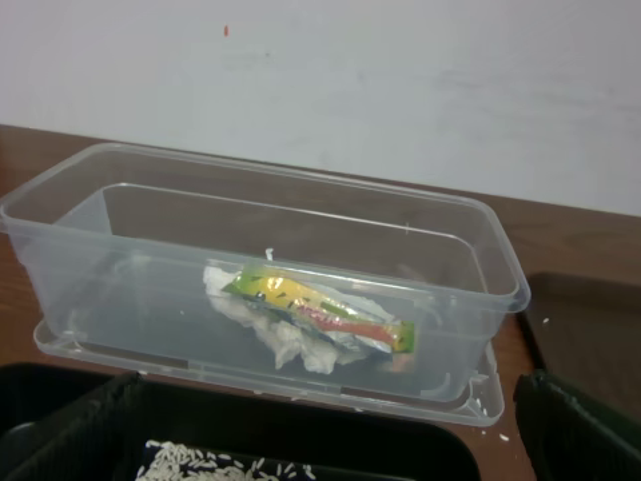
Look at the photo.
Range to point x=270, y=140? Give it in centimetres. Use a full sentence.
As far as I can tell, point x=270, y=140 is 61.3 cm from the camera.
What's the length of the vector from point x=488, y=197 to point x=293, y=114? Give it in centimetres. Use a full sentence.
The segment joining point x=488, y=197 and point x=293, y=114 has a length of 29.4 cm.
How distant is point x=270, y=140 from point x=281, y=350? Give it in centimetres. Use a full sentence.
The real-world distance between point x=281, y=350 and point x=270, y=140 is approximately 39.1 cm.
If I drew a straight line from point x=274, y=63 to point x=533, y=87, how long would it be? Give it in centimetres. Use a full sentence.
Measured in 3D, the distance from point x=274, y=63 to point x=533, y=87 is 32.9 cm.
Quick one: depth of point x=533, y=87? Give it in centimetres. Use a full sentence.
As far as I can tell, point x=533, y=87 is 53.3 cm from the camera.
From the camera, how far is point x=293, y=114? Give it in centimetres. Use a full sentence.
The depth of point x=293, y=114 is 58.9 cm.
